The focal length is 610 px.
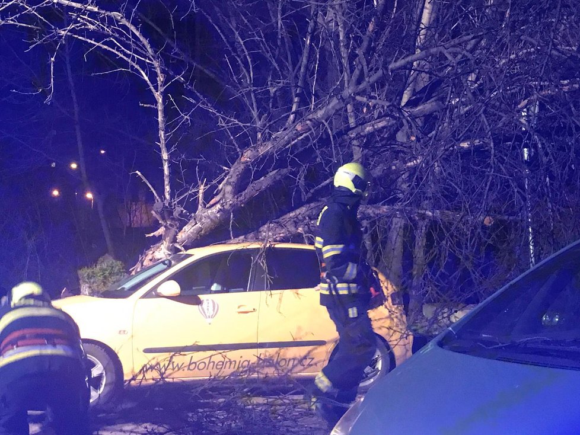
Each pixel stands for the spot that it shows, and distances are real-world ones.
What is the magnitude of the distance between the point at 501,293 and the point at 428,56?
10.1 ft

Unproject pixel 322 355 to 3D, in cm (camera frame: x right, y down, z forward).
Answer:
(31, 132, 580)

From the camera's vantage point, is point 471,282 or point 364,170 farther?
point 471,282

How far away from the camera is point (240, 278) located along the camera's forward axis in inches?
233

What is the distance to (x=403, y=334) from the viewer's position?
19.6 feet

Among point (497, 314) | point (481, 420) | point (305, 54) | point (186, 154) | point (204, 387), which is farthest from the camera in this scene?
point (186, 154)

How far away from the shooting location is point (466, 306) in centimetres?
592

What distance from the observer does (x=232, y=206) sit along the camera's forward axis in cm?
685

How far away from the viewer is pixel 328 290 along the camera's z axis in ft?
15.3

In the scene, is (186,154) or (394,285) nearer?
(394,285)

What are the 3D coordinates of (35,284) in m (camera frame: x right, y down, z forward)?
(-1.74, 0.45, 4.14)

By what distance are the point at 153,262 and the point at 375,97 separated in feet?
10.2

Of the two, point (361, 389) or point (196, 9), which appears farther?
point (196, 9)

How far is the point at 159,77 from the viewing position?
259 inches

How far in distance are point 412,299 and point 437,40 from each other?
8.90 feet

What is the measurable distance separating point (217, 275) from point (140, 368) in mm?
1111

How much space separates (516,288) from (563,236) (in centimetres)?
202

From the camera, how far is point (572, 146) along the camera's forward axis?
5082 millimetres

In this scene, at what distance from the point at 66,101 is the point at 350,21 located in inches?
234

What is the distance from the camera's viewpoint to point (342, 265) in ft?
15.1

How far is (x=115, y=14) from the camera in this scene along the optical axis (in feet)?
21.1

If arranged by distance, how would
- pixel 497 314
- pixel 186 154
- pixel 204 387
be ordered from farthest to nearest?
pixel 186 154 > pixel 204 387 > pixel 497 314

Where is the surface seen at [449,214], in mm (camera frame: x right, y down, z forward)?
(1489, -31, 5684)
